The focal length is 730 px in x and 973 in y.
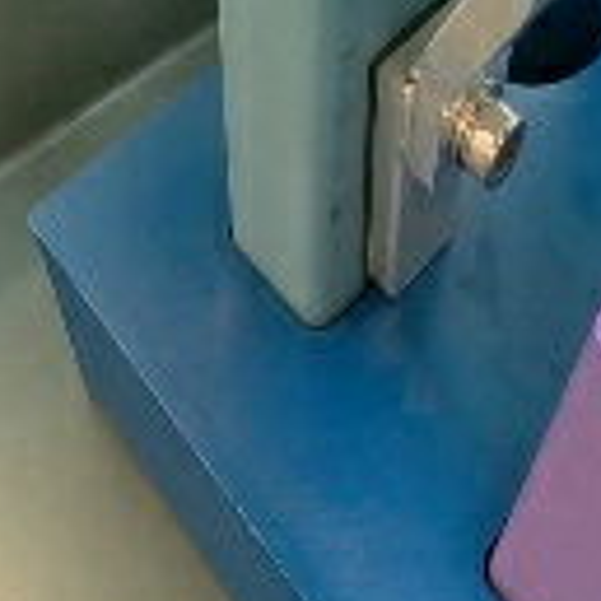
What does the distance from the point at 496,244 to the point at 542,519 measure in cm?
6.0

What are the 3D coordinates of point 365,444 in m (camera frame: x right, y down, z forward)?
(0.011, 0.019, 0.127)

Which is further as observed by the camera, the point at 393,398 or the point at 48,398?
the point at 48,398

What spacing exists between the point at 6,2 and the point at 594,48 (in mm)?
166

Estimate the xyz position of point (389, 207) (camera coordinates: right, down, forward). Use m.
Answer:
(0.015, -0.012, 0.124)

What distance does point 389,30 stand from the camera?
0.107 metres

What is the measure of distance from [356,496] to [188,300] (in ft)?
0.141

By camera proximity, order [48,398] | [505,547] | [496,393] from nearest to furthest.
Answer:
1. [505,547]
2. [496,393]
3. [48,398]

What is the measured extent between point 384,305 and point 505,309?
2.3 cm

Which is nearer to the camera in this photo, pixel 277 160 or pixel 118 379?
pixel 277 160

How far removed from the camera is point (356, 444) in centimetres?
12.7

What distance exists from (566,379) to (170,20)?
0.549ft

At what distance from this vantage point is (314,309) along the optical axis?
0.134m

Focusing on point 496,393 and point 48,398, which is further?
point 48,398

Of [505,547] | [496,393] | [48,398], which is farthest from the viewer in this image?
[48,398]

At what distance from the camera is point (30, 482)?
0.177 meters

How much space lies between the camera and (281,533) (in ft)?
0.390

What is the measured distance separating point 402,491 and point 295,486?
18 mm

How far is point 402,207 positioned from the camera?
0.124m

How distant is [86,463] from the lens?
0.587ft

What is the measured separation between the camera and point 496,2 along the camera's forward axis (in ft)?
0.316

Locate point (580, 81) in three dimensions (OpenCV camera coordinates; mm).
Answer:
(65, -38, 170)

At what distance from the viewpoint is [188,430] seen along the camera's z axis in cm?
12.7
